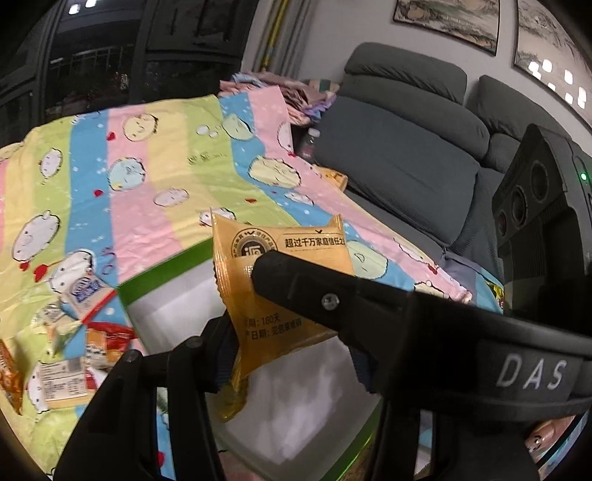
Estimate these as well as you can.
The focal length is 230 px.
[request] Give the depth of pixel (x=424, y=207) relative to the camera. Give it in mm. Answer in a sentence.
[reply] Pixel (x=424, y=207) is at a depth of 612 mm.
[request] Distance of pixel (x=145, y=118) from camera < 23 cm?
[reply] No
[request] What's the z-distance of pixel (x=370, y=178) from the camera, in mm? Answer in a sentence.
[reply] From the viewpoint of this photo, pixel (x=370, y=178) is 675 mm away.
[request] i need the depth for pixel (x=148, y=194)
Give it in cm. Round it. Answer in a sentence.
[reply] Pixel (x=148, y=194) has a depth from the camera of 43 cm.
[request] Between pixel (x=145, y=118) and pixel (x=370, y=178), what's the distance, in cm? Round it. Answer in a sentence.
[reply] Pixel (x=370, y=178) lies at a distance from pixel (x=145, y=118) of about 70 cm.
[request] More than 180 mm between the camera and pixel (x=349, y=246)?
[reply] Yes
